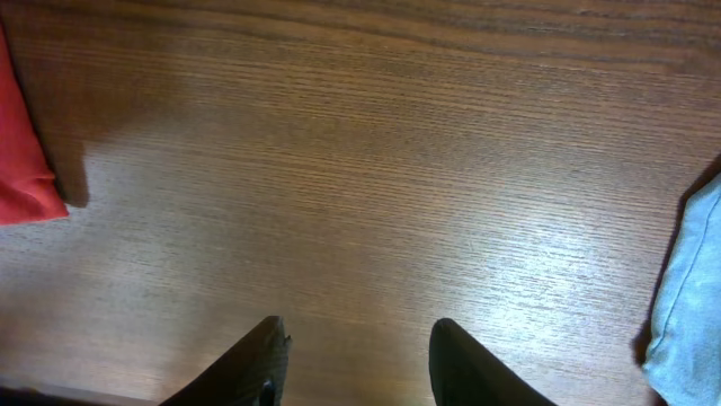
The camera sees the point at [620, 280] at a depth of 0.22 m.
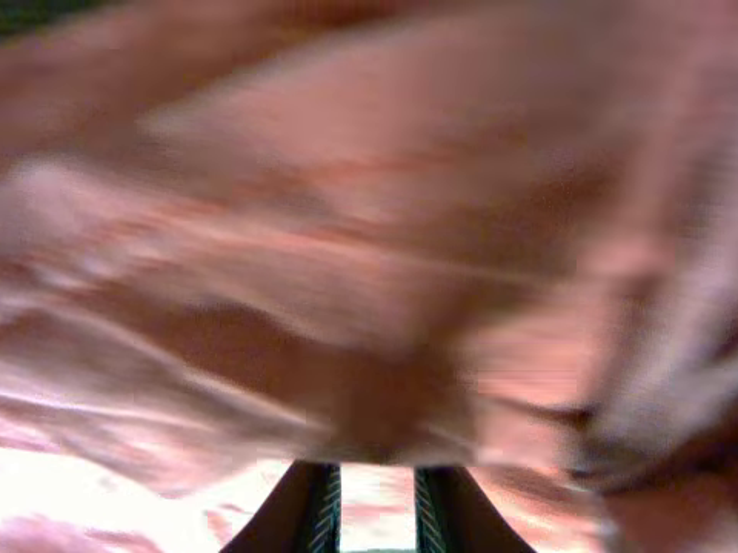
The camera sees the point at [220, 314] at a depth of 0.09 m.
